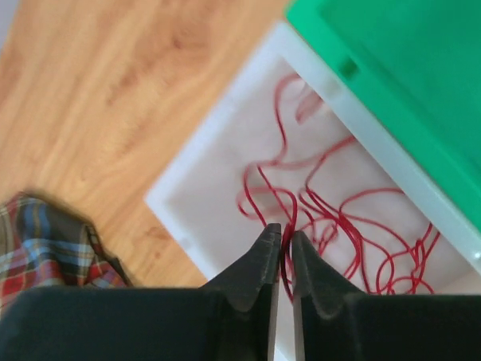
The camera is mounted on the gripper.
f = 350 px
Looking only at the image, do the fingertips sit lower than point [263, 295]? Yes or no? No
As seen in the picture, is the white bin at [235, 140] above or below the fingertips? Above
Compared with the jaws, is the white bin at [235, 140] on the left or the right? left
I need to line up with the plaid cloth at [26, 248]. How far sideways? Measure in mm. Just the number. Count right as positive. -246
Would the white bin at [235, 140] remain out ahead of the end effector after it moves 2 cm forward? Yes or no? Yes
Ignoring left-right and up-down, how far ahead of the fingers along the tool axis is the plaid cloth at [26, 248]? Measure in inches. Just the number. 3.1
